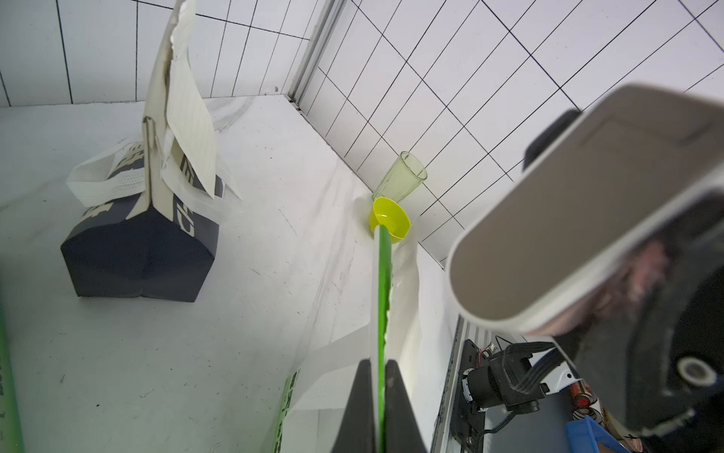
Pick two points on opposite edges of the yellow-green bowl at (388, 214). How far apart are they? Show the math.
True size ≈ 10.3 cm
Edge pixels: (370, 211), (409, 229)
Apparent size = √((409 − 370)² + (229 − 211)²) = 43 px
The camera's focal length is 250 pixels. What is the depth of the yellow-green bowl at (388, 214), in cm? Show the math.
Depth = focal length × true size / apparent size = 250 × 10.3 / 43 = 59.9 cm
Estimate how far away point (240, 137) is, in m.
0.505
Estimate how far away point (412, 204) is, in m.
0.736
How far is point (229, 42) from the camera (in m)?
0.479
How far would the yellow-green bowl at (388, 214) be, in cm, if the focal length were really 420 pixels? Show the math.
Depth = focal length × true size / apparent size = 420 × 10.3 / 43 = 100.6 cm
